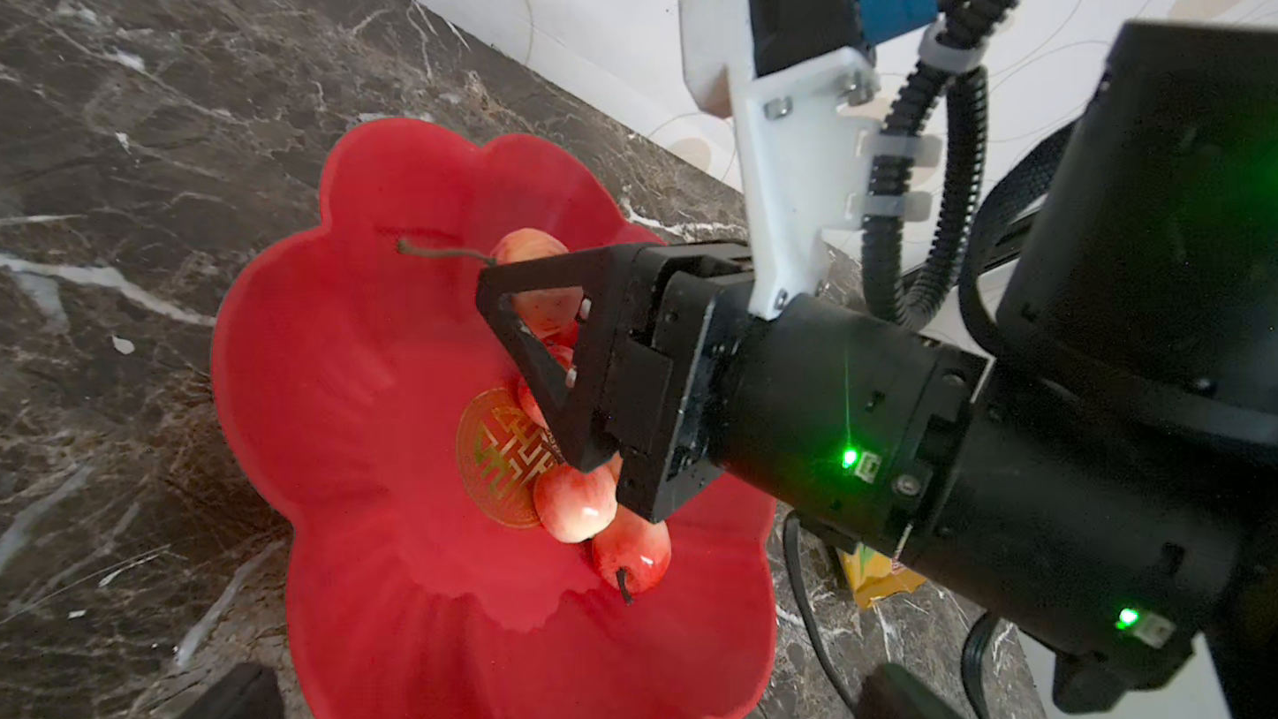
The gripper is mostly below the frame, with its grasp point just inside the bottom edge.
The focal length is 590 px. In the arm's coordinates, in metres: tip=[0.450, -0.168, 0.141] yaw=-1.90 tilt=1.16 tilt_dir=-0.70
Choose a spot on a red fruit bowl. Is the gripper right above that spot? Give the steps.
Red fruit bowl: pixel (483, 671)
Going straight down, the gripper lands at: (363, 716)
Gap right in the picture ≈ 0.053 m
Gap up in the picture ≈ 0.015 m
Picture right, in the arm's axes = (cos(yaw), sin(yaw)) = (cos(-1.90), sin(-1.90)) = (-0.323, -0.946)
Picture up, in the arm's axes = (-sin(yaw), cos(yaw)) = (0.946, -0.323)
Move = gap right · picture right + gap up · picture up = 0.053 · (-0.323, -0.946) + 0.015 · (0.946, -0.323) = (-0.003, -0.055) m
Goal = tip + move = (0.450, -0.168) + (-0.003, -0.055) = (0.447, -0.223) m
Distance to move = √((-0.003)² + (-0.055)²) = 0.055 m
Lined up (within 0.02 m)? 0.055 ≥ 0.02, so no
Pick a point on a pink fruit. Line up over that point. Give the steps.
Pink fruit: pixel (571, 498)
Going straight down, the gripper lands at: (363, 716)
Gap right in the picture ≈ 0.082 m
Gap up in the picture ≈ 0.076 m
Picture right, in the arm's axes = (cos(yaw), sin(yaw)) = (cos(-1.90), sin(-1.90)) = (-0.323, -0.946)
Picture up, in the arm's axes = (-sin(yaw), cos(yaw)) = (0.946, -0.323)
Move = gap right · picture right + gap up · picture up = 0.082 · (-0.323, -0.946) + 0.076 · (0.946, -0.323) = (0.045, -0.102) m
Goal = tip + move = (0.450, -0.168) + (0.045, -0.102) = (0.495, -0.270) m
Distance to move = √(0.045² + (-0.102)²) = 0.111 m
Lined up before moving (within 0.02 m)? 0.111 ≥ 0.02, so no
